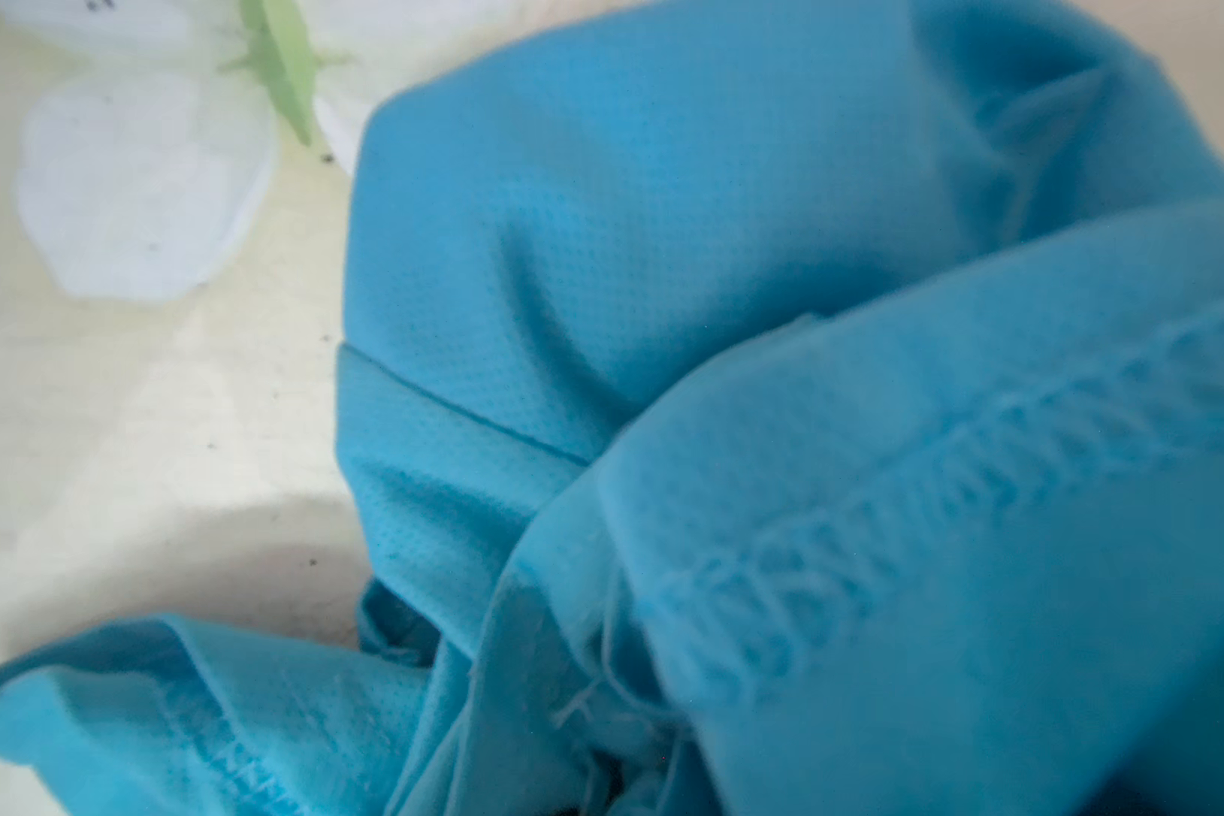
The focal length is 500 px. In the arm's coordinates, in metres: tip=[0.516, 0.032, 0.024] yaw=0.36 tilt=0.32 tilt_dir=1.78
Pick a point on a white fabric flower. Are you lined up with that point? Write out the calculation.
White fabric flower: at (152, 142)
Where the gripper would land: (668, 734)
Error right in the picture ≈ -0.083 m
Error up in the picture ≈ 0.102 m
Picture right, in the arm's axes = (cos(yaw), sin(yaw)) = (cos(0.36), sin(0.36)) = (0.936, 0.352)
Picture up, in the arm's axes = (-sin(yaw), cos(yaw)) = (-0.352, 0.936)
Move = error right · picture right + error up · picture up = -0.083 · (0.936, 0.352) + 0.102 · (-0.352, 0.936) = (-0.114, 0.066) m
Target = tip + move = (0.516, 0.032) + (-0.114, 0.066) = (0.402, 0.098) m
Distance to move = √((-0.114)² + 0.066²) = 0.132 m
Lined up (within 0.02 m)? 0.132 ≥ 0.02, so no
